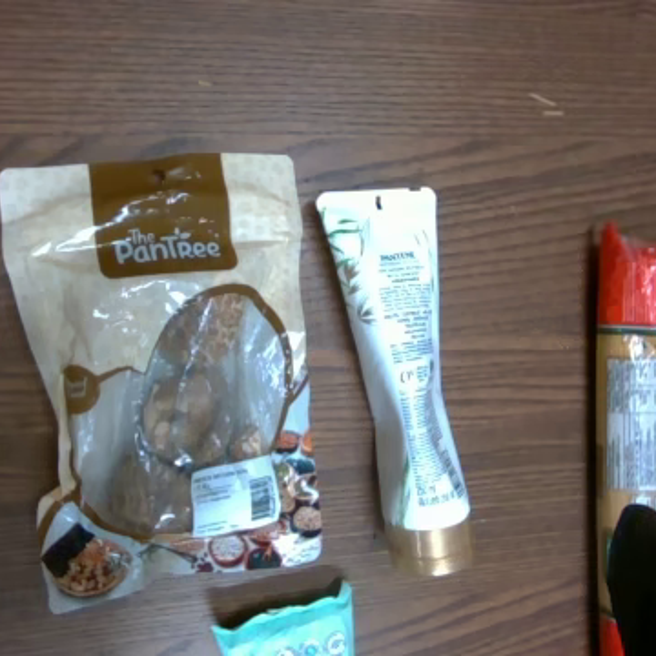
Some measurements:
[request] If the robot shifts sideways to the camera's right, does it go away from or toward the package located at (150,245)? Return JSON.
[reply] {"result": "away from"}
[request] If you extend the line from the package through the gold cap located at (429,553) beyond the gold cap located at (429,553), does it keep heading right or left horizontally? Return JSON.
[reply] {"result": "right"}
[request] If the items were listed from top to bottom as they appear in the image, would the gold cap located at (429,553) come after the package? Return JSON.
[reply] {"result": "yes"}
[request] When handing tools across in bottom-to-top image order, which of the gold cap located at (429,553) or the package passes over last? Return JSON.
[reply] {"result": "the package"}
